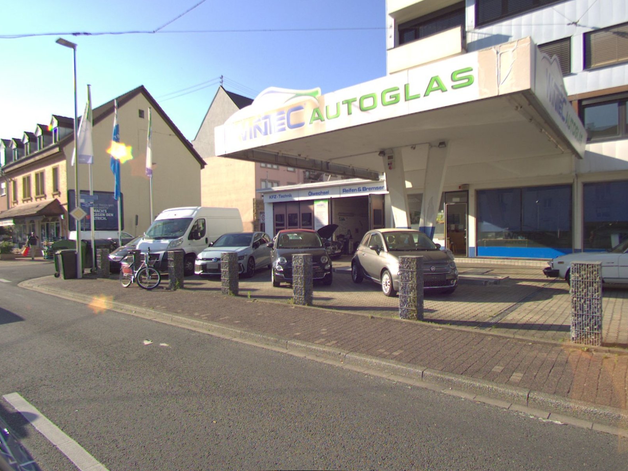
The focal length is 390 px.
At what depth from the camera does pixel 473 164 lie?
1590 centimetres

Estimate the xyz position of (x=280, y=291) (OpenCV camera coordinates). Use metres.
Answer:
(-0.86, 1.37, 9.92)

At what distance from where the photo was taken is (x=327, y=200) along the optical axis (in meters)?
22.2

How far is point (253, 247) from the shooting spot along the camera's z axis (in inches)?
515

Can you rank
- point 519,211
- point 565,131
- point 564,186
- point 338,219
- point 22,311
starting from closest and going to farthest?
1. point 22,311
2. point 565,131
3. point 564,186
4. point 519,211
5. point 338,219

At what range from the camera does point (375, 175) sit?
17728 mm

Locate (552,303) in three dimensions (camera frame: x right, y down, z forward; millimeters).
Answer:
(4506, 1258, 7496)

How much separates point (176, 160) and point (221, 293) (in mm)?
26957

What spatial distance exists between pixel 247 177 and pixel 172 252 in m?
31.6

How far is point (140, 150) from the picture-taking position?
3128cm

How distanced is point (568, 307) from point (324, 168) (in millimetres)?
9779

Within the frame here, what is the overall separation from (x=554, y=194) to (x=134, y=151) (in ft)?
94.4

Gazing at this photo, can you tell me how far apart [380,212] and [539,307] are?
1325 cm

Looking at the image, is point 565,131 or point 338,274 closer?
point 565,131

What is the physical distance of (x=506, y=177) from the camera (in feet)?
49.9

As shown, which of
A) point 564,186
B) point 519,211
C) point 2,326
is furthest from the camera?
point 519,211

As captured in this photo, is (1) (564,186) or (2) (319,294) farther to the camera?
(1) (564,186)

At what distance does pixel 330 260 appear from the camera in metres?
10.2

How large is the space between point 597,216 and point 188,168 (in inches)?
1188

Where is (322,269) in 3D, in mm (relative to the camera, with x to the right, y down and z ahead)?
(224, 845, 10161)

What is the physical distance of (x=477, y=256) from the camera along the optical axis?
1647 centimetres

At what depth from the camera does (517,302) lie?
25.8 feet

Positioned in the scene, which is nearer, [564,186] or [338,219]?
[564,186]
